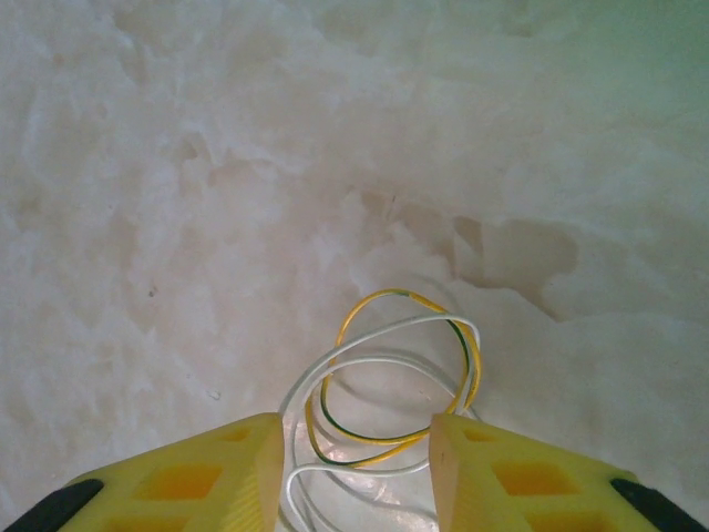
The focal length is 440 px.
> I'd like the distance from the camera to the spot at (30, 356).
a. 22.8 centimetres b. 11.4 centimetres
a
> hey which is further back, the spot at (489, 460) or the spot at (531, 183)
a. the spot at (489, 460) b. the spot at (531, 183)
b
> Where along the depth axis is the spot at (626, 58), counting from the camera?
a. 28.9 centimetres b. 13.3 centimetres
b
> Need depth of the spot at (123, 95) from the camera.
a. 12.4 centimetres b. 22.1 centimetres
b
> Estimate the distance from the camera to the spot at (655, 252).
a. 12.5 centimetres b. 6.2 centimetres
a
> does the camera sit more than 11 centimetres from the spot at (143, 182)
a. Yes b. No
a
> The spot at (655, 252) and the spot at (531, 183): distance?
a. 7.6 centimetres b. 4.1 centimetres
b
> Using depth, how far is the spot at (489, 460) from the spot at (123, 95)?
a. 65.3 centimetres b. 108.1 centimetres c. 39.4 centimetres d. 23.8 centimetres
d
